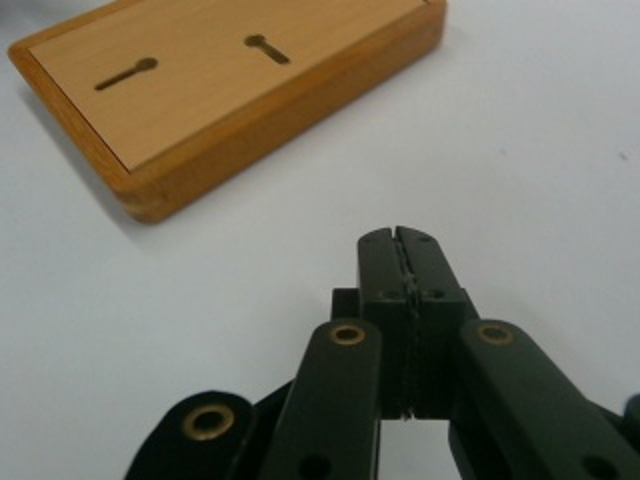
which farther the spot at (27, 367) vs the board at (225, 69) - the board at (225, 69)
